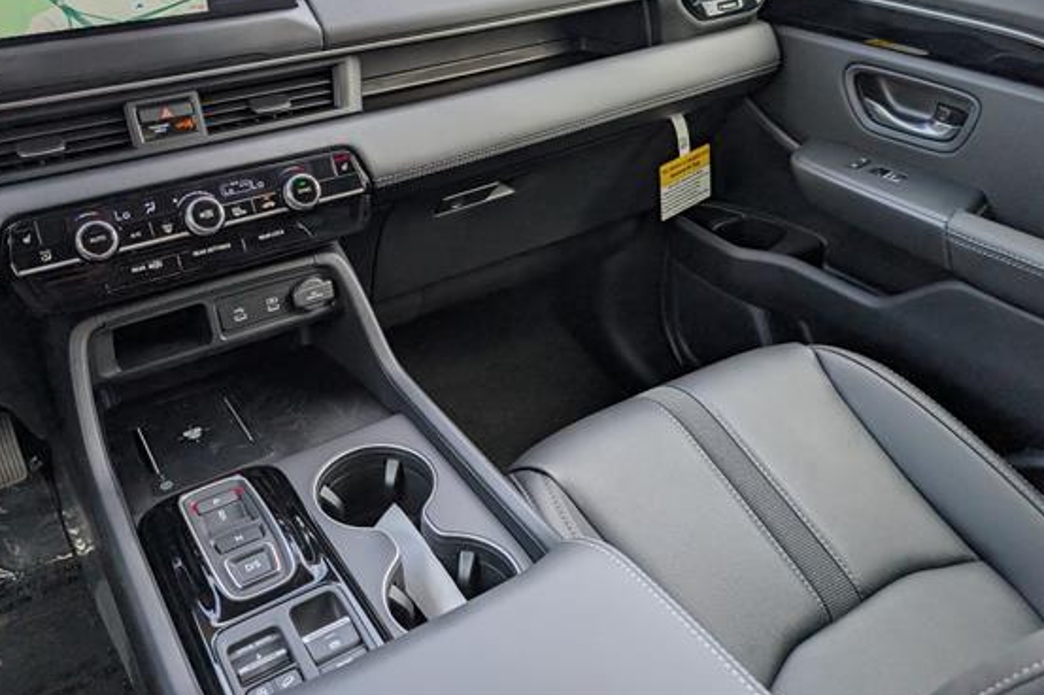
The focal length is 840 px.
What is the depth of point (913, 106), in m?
0.948
